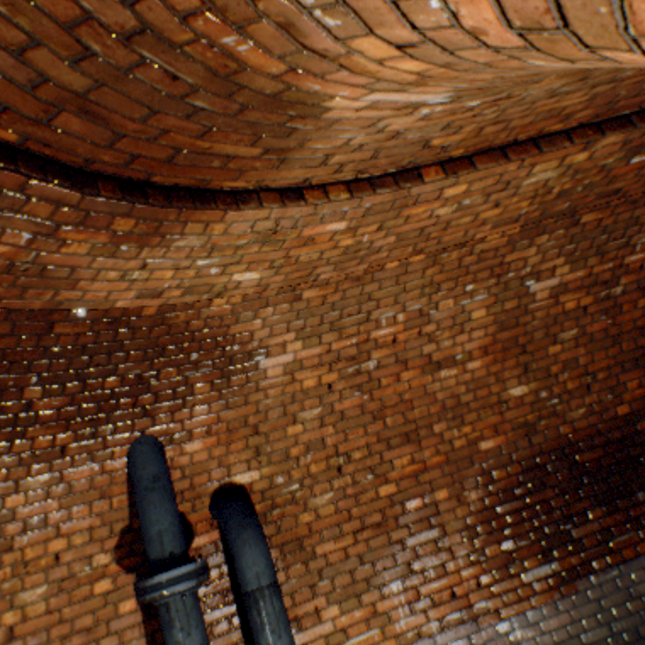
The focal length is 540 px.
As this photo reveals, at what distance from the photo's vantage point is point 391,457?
444 centimetres

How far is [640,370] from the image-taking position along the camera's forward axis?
483 centimetres

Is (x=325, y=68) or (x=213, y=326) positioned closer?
(x=325, y=68)

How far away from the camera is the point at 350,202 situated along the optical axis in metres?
2.49

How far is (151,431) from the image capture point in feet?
11.8

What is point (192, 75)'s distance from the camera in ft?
4.67

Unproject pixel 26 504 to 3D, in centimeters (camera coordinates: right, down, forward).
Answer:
(-183, 113, 327)

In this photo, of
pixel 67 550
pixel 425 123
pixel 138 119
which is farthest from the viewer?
pixel 67 550

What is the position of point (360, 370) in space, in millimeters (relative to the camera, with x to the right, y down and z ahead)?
(281, 370, 4120)

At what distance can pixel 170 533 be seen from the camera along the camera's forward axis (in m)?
3.40

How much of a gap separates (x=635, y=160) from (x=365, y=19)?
2.64m

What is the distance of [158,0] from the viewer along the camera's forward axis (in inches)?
44.6

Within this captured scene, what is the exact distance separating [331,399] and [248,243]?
6.36 ft

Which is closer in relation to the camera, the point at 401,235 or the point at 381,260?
the point at 401,235

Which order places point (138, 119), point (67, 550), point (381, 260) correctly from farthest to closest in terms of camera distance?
point (67, 550) → point (381, 260) → point (138, 119)

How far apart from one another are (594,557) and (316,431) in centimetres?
258

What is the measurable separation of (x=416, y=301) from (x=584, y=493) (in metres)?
2.38

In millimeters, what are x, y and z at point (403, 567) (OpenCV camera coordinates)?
(644, 1986, 4388)

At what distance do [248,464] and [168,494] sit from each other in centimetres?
71

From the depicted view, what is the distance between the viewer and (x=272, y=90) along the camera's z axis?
1510 mm

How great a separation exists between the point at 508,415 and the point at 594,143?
2522mm

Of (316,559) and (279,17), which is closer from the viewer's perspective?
(279,17)

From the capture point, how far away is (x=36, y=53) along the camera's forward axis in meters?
1.33
